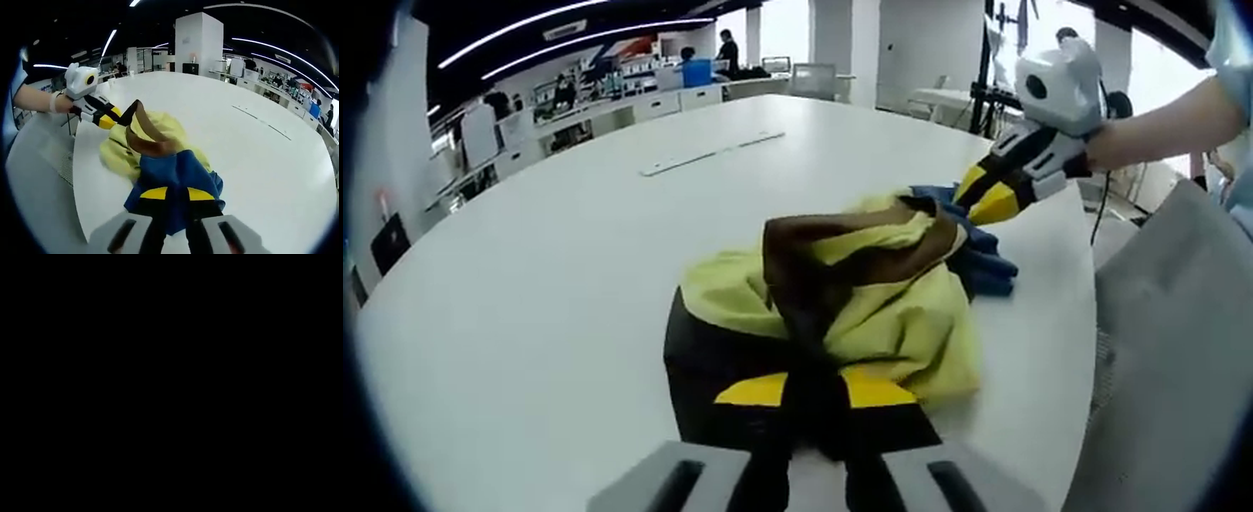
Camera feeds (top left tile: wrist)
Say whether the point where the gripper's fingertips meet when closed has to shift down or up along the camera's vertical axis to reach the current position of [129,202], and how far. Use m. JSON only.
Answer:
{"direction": "down", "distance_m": 0.035}

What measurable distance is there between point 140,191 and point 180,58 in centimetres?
336.8

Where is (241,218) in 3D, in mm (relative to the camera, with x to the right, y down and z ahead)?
(93, 115, 103)

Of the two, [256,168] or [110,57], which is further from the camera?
[110,57]

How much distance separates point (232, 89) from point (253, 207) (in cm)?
72.9

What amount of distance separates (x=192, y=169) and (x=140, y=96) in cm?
46.7

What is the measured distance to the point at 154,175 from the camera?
119 mm

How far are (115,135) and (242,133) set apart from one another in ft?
0.96

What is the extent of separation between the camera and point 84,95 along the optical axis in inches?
7.51

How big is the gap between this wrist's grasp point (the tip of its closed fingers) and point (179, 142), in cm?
5.2

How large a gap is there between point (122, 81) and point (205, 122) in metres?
1.04

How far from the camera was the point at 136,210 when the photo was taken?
0.211ft

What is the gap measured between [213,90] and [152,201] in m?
0.65

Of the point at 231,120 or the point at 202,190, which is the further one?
the point at 231,120

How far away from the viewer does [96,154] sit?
0.20 meters

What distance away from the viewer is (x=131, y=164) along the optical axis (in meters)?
0.16

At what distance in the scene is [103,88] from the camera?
2.575 ft

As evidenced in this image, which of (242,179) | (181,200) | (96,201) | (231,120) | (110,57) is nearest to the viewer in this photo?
(181,200)

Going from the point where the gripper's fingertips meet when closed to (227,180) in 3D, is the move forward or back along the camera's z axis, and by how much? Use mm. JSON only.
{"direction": "forward", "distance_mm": 33}

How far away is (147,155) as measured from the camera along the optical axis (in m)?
0.13

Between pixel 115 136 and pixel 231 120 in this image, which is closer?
pixel 115 136

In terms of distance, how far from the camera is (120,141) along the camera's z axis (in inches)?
6.41

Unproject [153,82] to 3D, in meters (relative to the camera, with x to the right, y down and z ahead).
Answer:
(-0.151, -0.382, 0.731)

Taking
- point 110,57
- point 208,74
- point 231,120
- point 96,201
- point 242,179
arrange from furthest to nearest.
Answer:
point 110,57 > point 208,74 > point 231,120 > point 242,179 > point 96,201

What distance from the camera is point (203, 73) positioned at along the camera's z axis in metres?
2.40

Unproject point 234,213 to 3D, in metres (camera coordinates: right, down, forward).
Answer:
(0.083, 0.109, 0.111)

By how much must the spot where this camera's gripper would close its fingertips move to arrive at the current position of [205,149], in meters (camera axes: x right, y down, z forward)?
(0.049, -0.027, 0.091)
